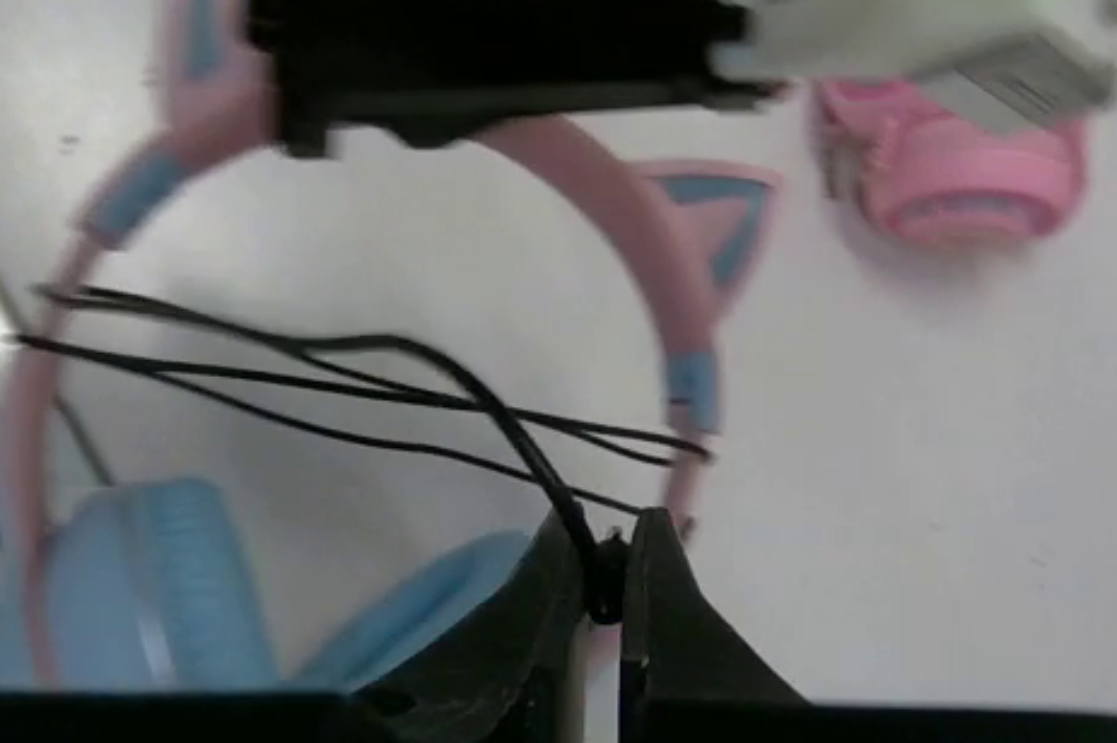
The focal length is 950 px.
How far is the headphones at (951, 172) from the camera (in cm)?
49.8
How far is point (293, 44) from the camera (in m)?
0.17
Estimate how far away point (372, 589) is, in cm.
39.0
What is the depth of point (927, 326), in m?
0.55
